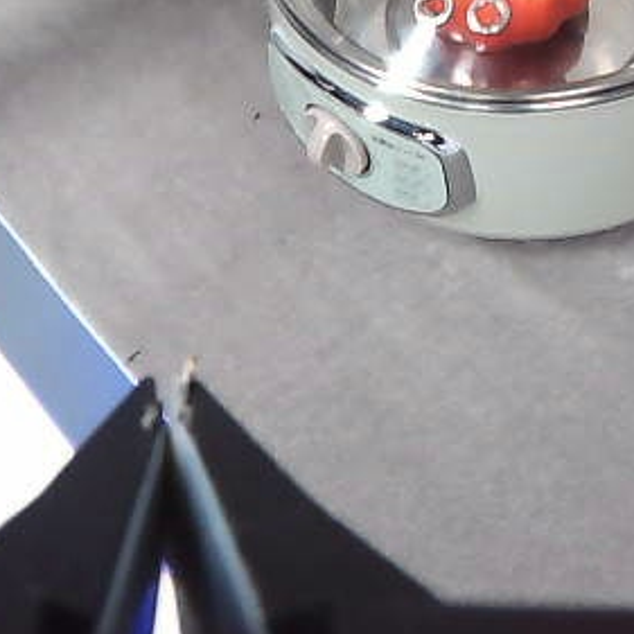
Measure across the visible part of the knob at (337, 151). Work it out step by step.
True size: about 3.4 cm
Edge pixels: (311, 125), (361, 175)
Size in pixels = sqrt((361 - 311)^2 + (175 - 125)^2) = 71 px
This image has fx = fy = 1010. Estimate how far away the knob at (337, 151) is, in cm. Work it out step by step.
Depth = focal length * true size / size in pixels = 1010 * 3.4 / 71 = 48.4 cm
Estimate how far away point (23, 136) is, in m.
0.628
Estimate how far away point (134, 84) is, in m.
0.624
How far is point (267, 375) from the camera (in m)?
0.516
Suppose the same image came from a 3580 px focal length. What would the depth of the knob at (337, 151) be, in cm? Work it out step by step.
Depth = focal length * true size / size in pixels = 3580 * 3.4 / 71 = 171.4 cm
